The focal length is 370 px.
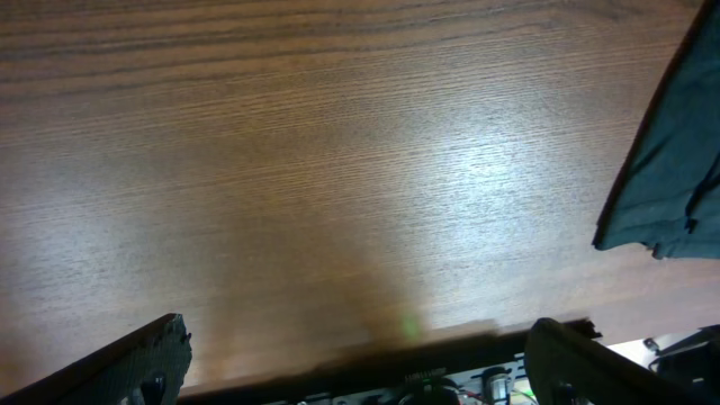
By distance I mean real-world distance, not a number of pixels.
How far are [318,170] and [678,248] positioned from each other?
1.162 feet

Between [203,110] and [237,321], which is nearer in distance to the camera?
[203,110]

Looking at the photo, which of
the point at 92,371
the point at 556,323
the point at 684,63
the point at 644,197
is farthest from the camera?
the point at 644,197

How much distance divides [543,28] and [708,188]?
222 mm

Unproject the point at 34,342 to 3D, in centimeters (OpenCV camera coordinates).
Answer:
(-27.2, 11.9, 30.6)

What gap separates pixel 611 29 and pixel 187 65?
25.8 cm

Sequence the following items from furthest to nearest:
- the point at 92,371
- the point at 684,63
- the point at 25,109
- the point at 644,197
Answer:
the point at 644,197 > the point at 684,63 > the point at 25,109 > the point at 92,371

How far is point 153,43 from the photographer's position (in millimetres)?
195

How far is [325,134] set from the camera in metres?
0.238

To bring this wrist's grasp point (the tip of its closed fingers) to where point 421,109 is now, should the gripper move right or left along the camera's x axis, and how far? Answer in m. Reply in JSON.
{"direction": "right", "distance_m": 0.042}

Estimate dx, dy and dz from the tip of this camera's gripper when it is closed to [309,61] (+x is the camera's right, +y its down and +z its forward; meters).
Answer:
(-0.027, -0.116, 0.117)

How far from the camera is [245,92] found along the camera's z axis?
0.216m

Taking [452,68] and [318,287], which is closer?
[452,68]

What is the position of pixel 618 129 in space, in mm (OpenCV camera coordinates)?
(195, -53, 270)

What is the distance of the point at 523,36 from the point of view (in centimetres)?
22.2

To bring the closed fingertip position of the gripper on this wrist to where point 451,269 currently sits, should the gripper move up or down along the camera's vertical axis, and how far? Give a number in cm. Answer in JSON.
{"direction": "down", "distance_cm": 2.6}

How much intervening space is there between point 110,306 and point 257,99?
0.218m

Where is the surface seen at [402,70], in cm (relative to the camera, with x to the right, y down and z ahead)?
(2.8, -8.0, 22.2)

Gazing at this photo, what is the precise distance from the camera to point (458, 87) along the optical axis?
9.20 inches

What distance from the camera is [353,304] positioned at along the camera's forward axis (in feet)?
1.099

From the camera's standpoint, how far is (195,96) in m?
0.213

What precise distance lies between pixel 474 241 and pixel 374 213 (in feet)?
0.315

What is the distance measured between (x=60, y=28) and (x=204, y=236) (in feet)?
0.485

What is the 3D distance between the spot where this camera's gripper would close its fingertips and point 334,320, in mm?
261

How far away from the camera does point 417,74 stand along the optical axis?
0.225 meters

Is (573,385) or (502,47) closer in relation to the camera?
(573,385)

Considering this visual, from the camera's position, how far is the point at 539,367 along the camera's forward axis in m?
0.088
